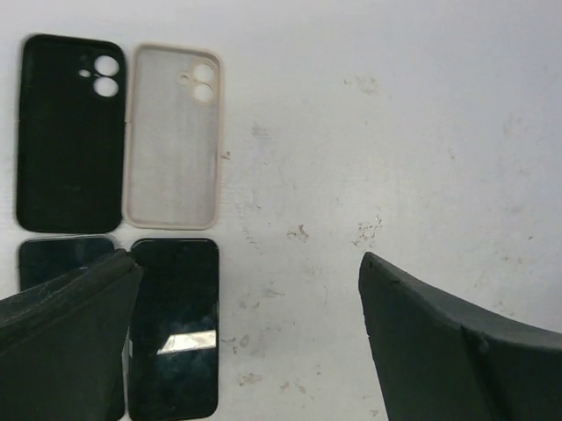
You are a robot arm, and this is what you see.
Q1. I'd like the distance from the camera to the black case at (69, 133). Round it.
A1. around 0.28 m

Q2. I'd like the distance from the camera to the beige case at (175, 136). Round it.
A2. around 0.31 m

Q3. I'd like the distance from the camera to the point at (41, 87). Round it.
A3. around 0.28 m

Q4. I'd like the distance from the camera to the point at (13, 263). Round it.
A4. around 0.27 m

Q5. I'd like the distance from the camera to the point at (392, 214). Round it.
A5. around 0.38 m

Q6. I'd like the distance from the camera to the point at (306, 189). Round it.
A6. around 0.35 m

